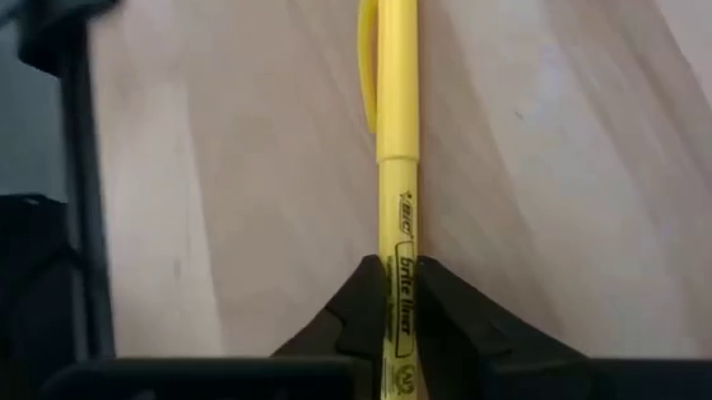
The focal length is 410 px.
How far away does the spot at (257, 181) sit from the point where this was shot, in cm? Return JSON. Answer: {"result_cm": 13}
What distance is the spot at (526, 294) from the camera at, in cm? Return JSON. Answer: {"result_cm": 10}
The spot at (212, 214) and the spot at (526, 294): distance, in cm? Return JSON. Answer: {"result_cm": 10}
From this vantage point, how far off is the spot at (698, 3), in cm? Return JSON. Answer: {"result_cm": 9}
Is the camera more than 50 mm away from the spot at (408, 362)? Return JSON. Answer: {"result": true}
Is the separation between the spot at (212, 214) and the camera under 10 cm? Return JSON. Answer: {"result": false}
